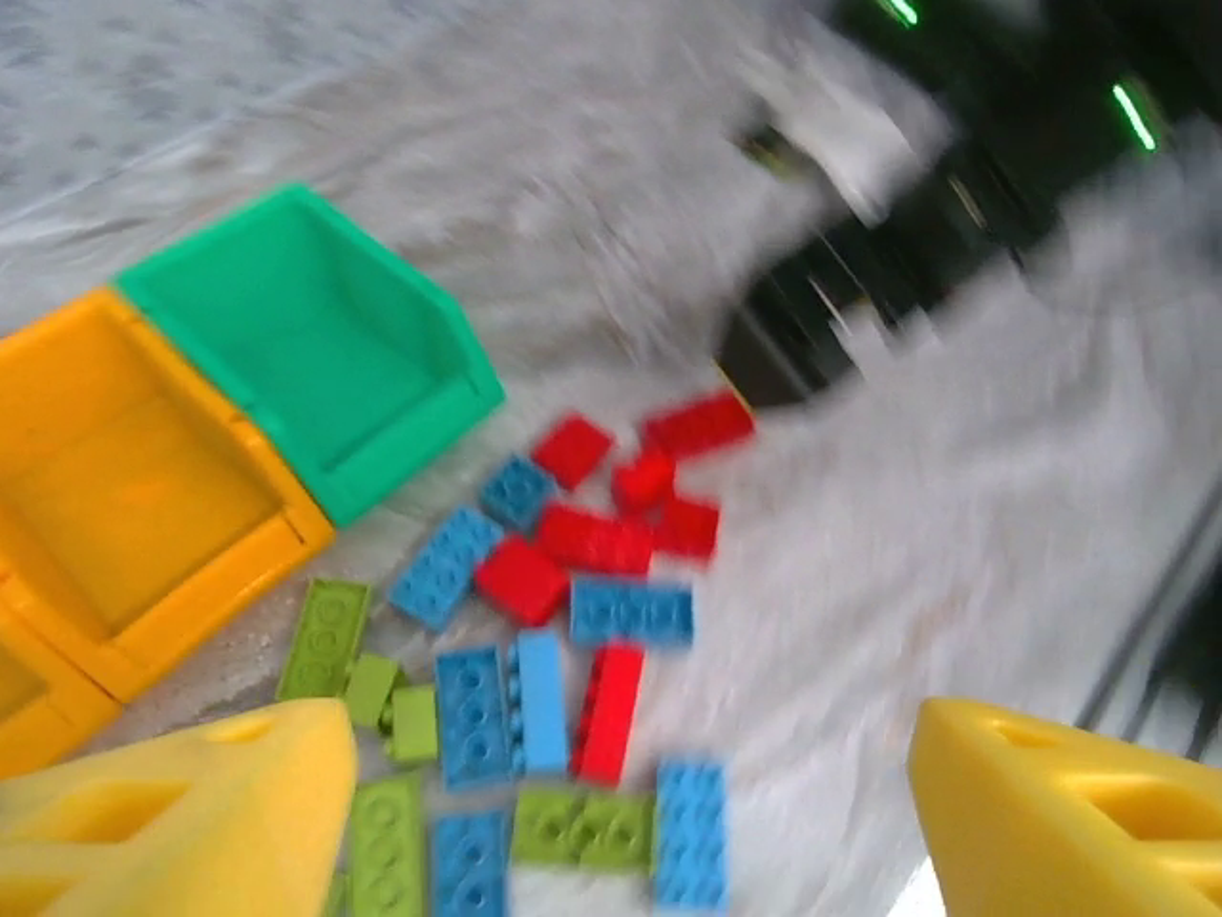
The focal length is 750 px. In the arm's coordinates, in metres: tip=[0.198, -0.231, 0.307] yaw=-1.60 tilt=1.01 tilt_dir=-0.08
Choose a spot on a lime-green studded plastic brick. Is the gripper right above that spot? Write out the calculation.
Lime-green studded plastic brick: pixel (562, 826)
Where the gripper would land: (587, 879)
Offset right in the image ≈ -0.013 m
Offset up in the image ≈ 0.021 m
Image right, in the arm's axes = (cos(yaw), sin(yaw)) = (cos(-1.60), sin(-1.60)) = (-0.029, -1.000)
Image up, in the arm's axes = (-sin(yaw), cos(yaw)) = (1.000, -0.029)
Move = offset right · image right + offset up · image up = -0.013 · (-0.029, -1.000) + 0.021 · (1.000, -0.029) = (0.021, 0.012) m
New position = tip + move = (0.198, -0.231) + (0.021, 0.012) = (0.219, -0.219) m
Distance to move = √(0.021² + 0.012²) = 0.024 m
Lined up (within 0.02 m)? 0.024 ≥ 0.02, so no
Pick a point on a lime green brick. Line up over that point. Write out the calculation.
Lime green brick: pixel (375, 677)
Where the gripper would land: (587, 879)
Offset right in the image ≈ -0.102 m
Offset up in the image ≈ 0.081 m
Image right, in the arm's axes = (cos(yaw), sin(yaw)) = (cos(-1.60), sin(-1.60)) = (-0.029, -1.000)
Image up, in the arm's axes = (-sin(yaw), cos(yaw)) = (1.000, -0.029)
Move = offset right · image right + offset up · image up = -0.102 · (-0.029, -1.000) + 0.081 · (1.000, -0.029) = (0.084, 0.100) m
New position = tip + move = (0.198, -0.231) + (0.084, 0.100) = (0.282, -0.131) m
Distance to move = √(0.084² + 0.100²) = 0.131 m
Already lined up (within 0.02 m)? 0.131 ≥ 0.02, so no
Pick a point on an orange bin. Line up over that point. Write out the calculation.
Orange bin: pixel (149, 511)
Where the gripper would land: (587, 879)
Offset right in the image ≈ -0.247 m
Offset up in the image ≈ 0.176 m
Image right, in the arm's axes = (cos(yaw), sin(yaw)) = (cos(-1.60), sin(-1.60)) = (-0.029, -1.000)
Image up, in the arm's axes = (-sin(yaw), cos(yaw)) = (1.000, -0.029)
Move = offset right · image right + offset up · image up = -0.247 · (-0.029, -1.000) + 0.176 · (1.000, -0.029) = (0.183, 0.242) m
New position = tip + move = (0.198, -0.231) + (0.183, 0.242) = (0.381, 0.011) m
Distance to move = √(0.183² + 0.242²) = 0.303 m
Already lined up (within 0.02 m)? 0.303 ≥ 0.02, so no
